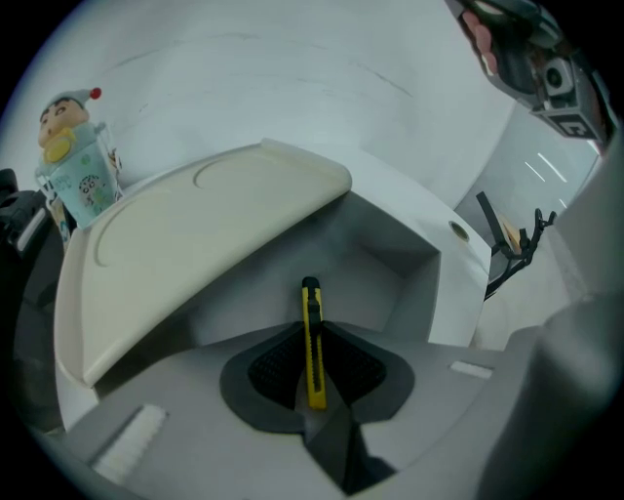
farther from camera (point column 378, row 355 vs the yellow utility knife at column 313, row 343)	The yellow utility knife at column 313, row 343.
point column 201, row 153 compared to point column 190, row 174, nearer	Point column 190, row 174.
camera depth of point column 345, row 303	13 centimetres.
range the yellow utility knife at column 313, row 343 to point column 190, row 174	19 centimetres.
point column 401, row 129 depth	57 centimetres.
